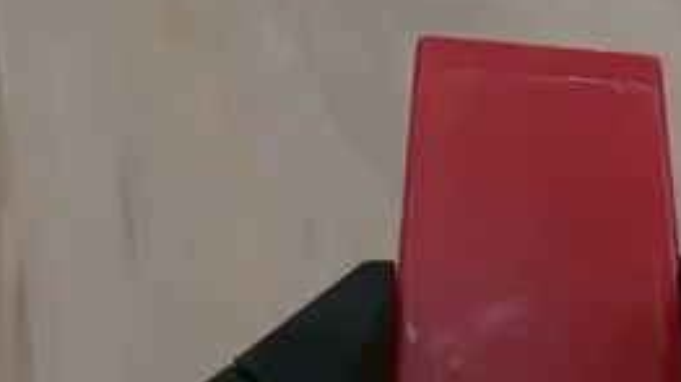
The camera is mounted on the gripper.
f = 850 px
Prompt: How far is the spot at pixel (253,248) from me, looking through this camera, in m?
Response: That's 0.162 meters.

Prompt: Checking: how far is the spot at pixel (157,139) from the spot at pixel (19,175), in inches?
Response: ~1.2 inches

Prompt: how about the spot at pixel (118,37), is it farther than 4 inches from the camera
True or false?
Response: True.

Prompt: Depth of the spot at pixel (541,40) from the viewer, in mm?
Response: Roughly 167 millimeters.

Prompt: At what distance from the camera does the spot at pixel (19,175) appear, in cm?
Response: 18.8 centimeters or so.

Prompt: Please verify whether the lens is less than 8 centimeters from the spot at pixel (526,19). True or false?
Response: False.

